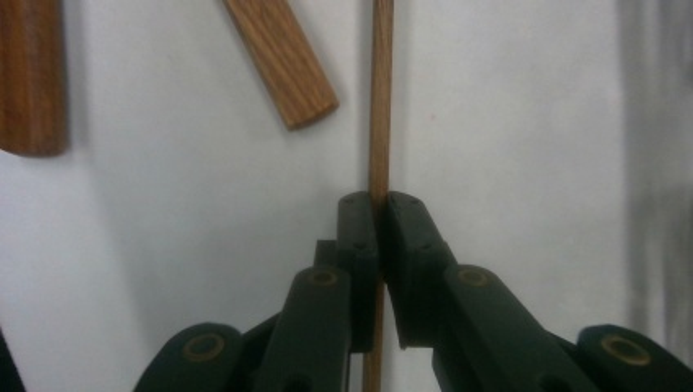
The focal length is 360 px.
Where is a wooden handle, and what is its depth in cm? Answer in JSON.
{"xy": [268, 26], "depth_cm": 9.5}
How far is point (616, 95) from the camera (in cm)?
10.9
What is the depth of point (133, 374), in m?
0.125
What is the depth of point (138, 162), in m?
0.111
